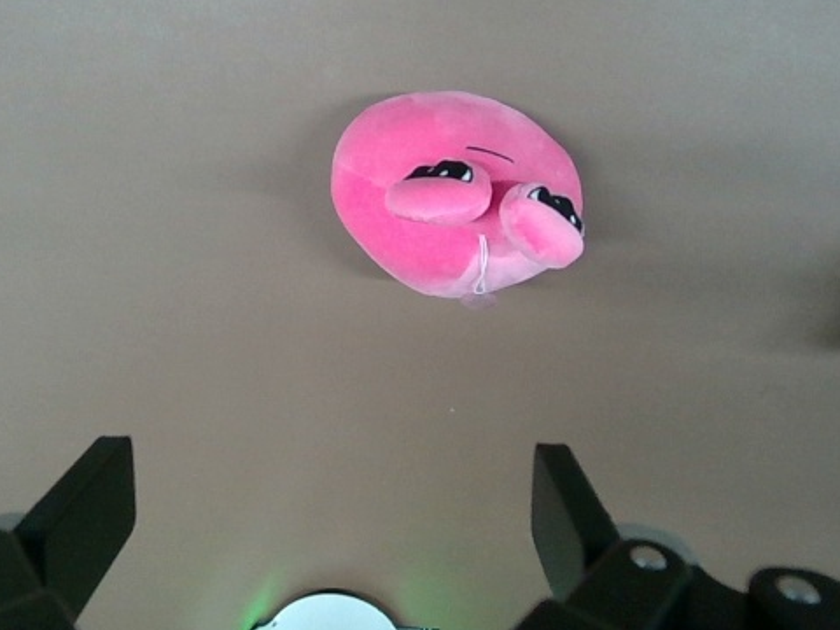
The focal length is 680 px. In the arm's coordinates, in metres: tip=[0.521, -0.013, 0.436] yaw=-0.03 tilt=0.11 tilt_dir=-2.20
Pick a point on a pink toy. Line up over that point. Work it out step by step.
Pink toy: pixel (454, 188)
Spot straight below the gripper: (389, 236)
Gap right in the picture ~ 0.042 m
Gap up in the picture ~ 0.041 m
Picture right, in the arm's axes = (cos(yaw), sin(yaw)) = (cos(-0.03), sin(-0.03)) = (1.000, -0.030)
Picture up, in the arm's axes = (-sin(yaw), cos(yaw)) = (0.030, 1.000)
Move = gap right * picture right + gap up * picture up = 0.042 * (1.000, -0.030) + 0.041 * (0.030, 1.000) = (0.043, 0.040) m
New position = tip + move = (0.521, -0.013) + (0.043, 0.040) = (0.564, 0.027) m
Length of the move = sqrt(0.043**2 + 0.040**2) = 0.059 m
Lined up before the move (within 0.02 m)? 0.059 >= 0.02, so no
